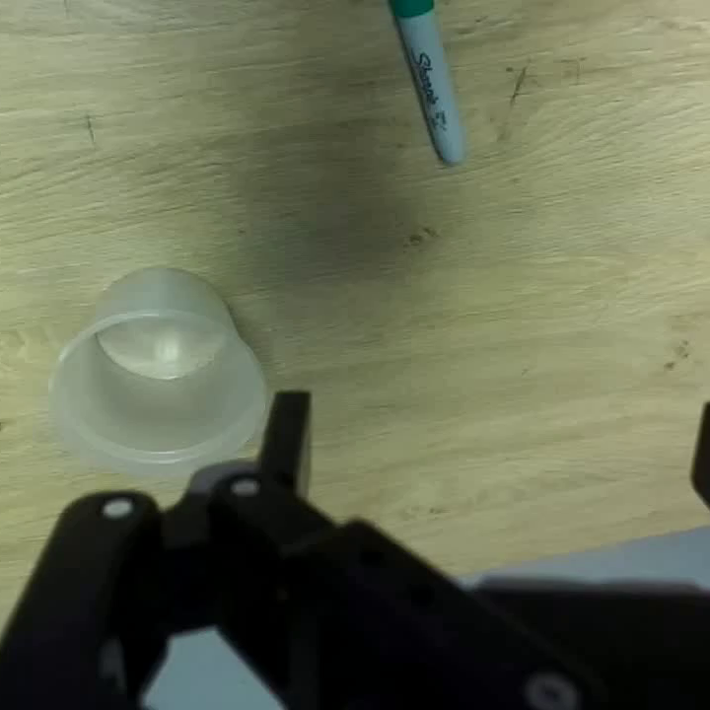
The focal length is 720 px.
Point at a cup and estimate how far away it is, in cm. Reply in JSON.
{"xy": [161, 389], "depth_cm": 48.2}
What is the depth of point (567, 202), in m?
0.474
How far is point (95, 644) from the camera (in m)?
0.083
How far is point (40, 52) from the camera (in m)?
0.357
